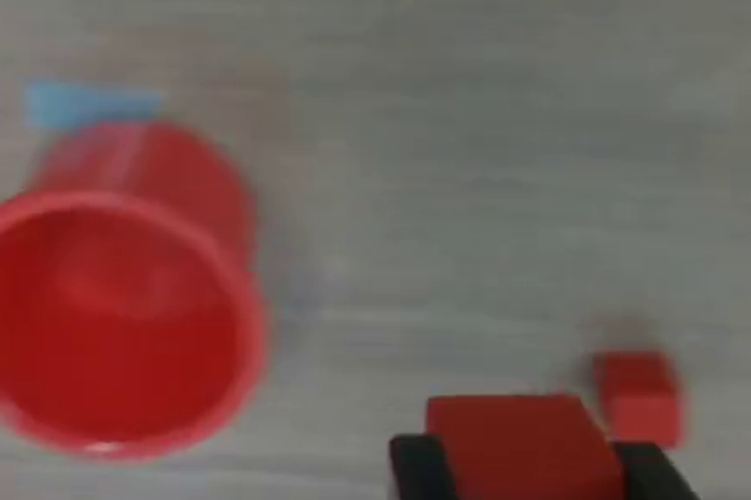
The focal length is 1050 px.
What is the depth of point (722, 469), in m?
0.414
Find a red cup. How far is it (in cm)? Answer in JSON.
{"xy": [102, 310], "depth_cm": 38.3}
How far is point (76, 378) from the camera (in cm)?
34.8
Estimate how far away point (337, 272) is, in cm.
38.2
